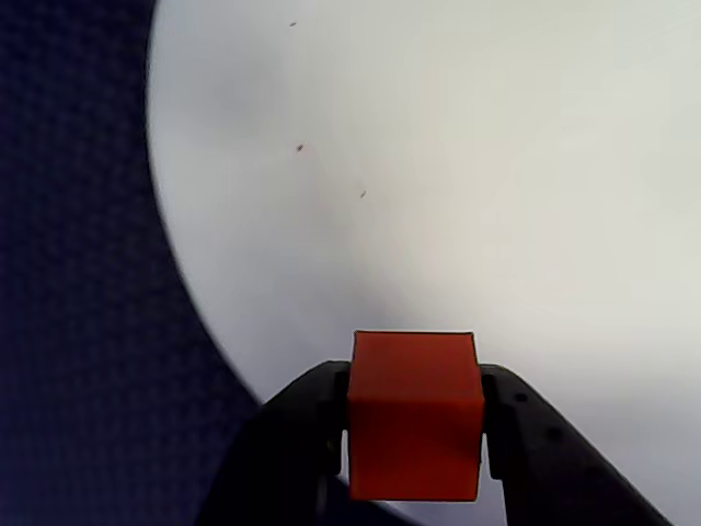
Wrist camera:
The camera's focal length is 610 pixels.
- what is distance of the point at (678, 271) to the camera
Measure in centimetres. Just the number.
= 16.5
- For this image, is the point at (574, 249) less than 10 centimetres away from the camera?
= No.
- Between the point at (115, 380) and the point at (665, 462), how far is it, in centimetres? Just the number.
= 20.1
